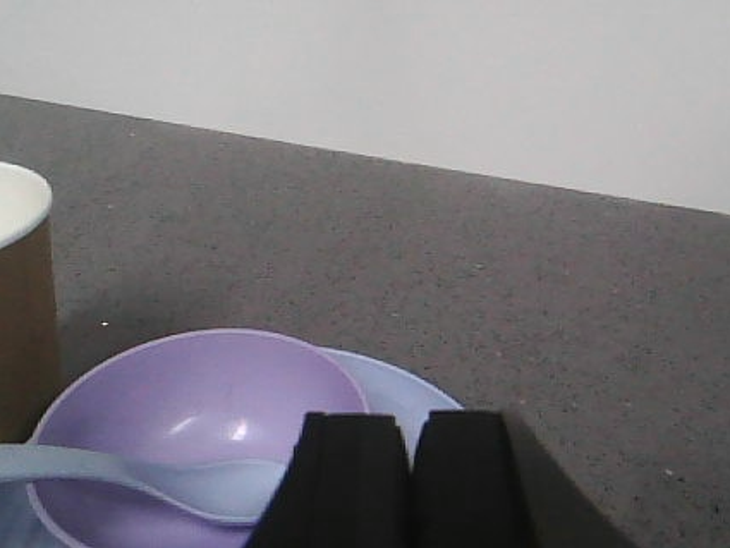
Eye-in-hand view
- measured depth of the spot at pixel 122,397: 39 centimeters
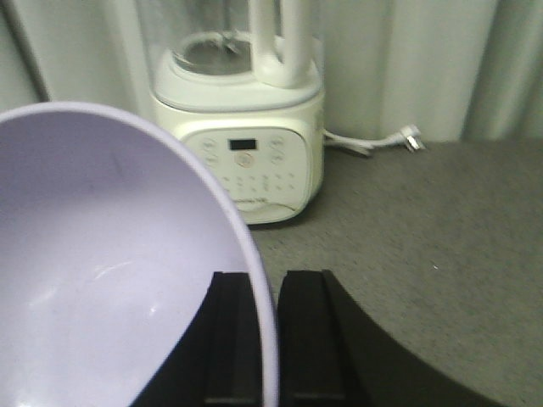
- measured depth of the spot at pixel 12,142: 13 centimeters
